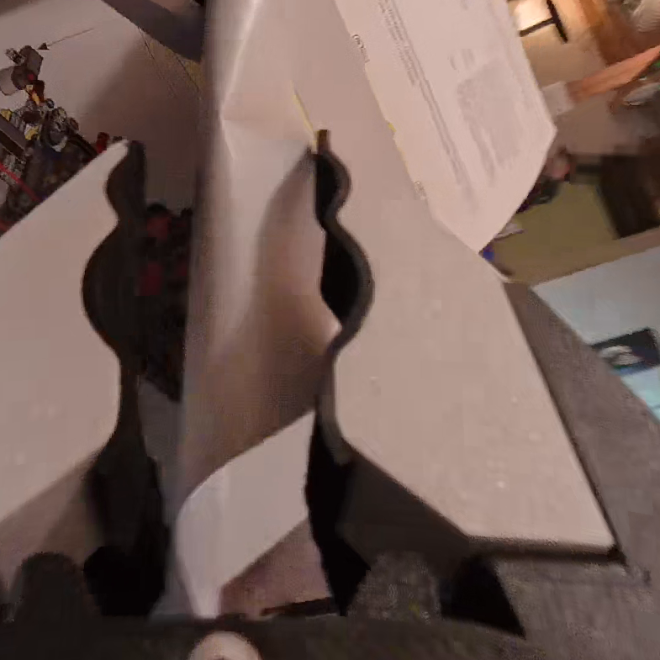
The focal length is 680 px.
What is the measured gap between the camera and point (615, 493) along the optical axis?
76 millimetres

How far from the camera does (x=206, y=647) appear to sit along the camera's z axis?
56 millimetres

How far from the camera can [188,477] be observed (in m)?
0.116

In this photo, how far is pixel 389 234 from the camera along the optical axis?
104mm

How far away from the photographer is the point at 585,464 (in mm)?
78

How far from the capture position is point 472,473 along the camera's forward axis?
75 millimetres

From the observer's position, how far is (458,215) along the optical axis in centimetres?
33.0

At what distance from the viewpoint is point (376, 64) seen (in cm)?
29.4

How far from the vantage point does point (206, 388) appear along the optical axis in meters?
0.115
